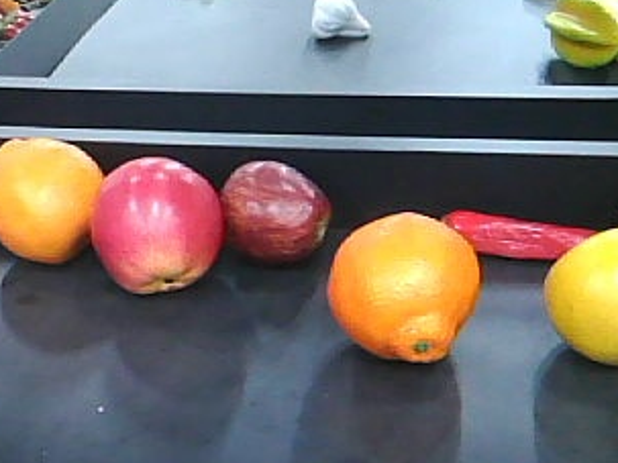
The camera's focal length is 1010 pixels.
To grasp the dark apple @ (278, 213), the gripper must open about 74 millimeters.
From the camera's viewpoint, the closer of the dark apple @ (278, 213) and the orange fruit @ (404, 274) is the orange fruit.
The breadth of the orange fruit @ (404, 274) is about 88 millimeters.
